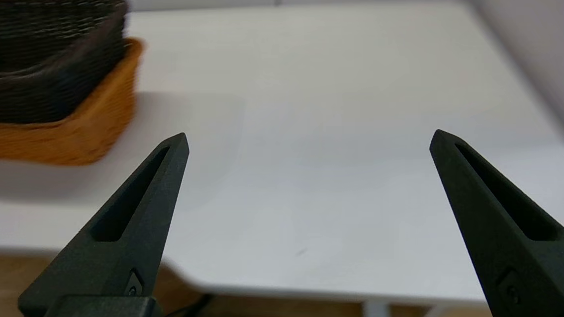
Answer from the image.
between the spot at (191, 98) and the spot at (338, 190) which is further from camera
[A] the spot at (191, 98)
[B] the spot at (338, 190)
A
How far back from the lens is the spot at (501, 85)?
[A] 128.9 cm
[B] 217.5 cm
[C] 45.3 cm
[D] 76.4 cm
C
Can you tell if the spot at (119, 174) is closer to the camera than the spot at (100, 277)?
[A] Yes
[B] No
B
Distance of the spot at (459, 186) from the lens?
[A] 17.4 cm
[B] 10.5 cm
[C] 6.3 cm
B
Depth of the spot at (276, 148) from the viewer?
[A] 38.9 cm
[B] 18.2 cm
A
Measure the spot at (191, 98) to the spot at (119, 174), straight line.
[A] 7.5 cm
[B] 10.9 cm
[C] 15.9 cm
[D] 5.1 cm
C
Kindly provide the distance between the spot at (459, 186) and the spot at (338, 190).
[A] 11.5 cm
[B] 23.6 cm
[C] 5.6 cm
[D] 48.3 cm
B
